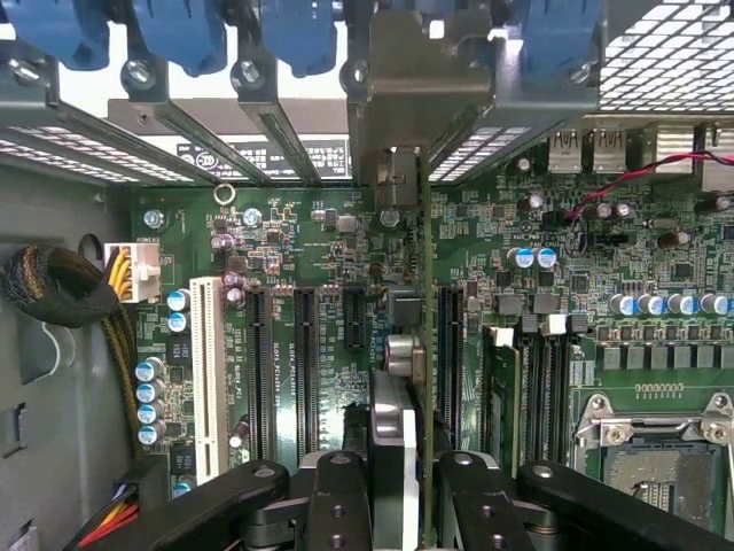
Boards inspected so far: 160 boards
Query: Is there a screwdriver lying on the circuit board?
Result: No, there is no screwdriver lying on the board.
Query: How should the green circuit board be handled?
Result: Touch it as little as possible, hold it only by its edges, and ground yourself first.
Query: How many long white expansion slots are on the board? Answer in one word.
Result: One
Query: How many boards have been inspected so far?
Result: 160 boards
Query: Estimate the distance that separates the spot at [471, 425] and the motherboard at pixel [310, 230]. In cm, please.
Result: The distance is about 11.1 cm.
